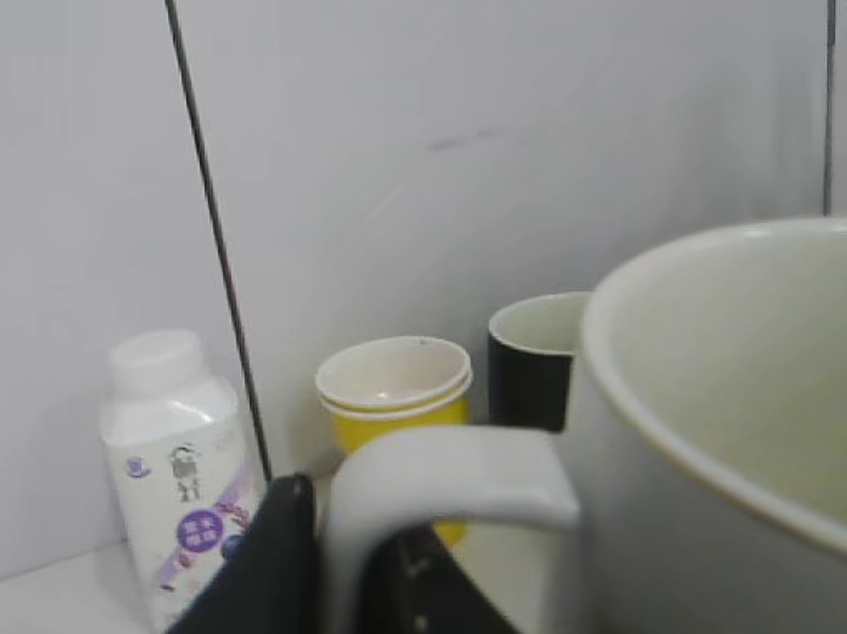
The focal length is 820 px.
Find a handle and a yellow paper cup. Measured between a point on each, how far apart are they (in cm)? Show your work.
Handle: pixel (415, 476), depth ≈ 9.3 cm
Yellow paper cup: pixel (390, 385), depth ≈ 40.1 cm
Difference in the image plane ≈ 2.8 cm
Depth difference = 40.1 - 9.3 = 30.8 cm
Straight-line distance = √(difference in the image plane² + depth difference²) = √(2.8² + 30.8²) = 30.9 cm
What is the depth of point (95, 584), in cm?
39.6
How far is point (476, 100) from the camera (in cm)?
43.7
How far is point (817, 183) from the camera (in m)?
0.535
